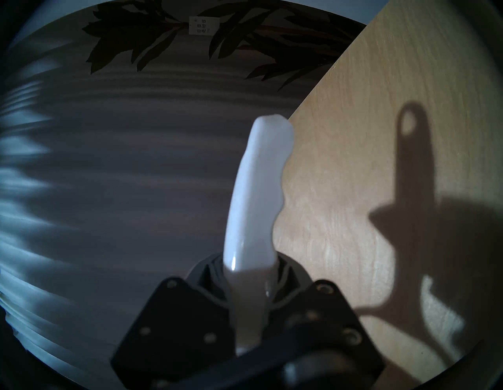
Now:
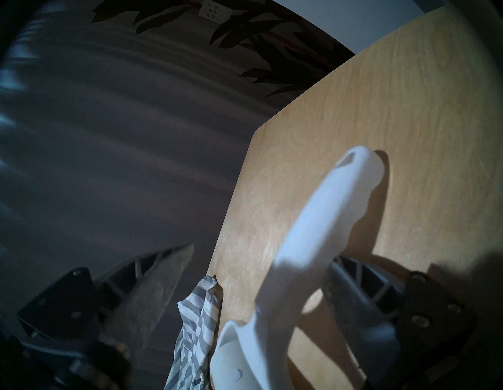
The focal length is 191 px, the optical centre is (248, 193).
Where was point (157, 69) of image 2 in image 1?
[168, 98]
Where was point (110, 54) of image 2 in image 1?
[120, 97]
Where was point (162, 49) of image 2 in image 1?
[166, 78]
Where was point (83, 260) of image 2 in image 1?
[149, 290]
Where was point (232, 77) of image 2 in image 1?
[239, 82]
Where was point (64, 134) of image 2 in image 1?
[102, 181]
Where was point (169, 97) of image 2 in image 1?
[187, 120]
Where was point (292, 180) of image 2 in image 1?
[337, 176]
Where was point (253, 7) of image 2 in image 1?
[238, 8]
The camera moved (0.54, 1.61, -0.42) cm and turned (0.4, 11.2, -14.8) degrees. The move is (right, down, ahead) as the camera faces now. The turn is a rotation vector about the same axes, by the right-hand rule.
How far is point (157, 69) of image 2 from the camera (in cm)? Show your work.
Match in image 1: (168, 98)
Lens distortion: too large to triangulate
Depth ~ 83.9 cm
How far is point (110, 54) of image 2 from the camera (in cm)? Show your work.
Match in image 1: (120, 97)
Lens distortion: too large to triangulate
Depth ~ 76.5 cm
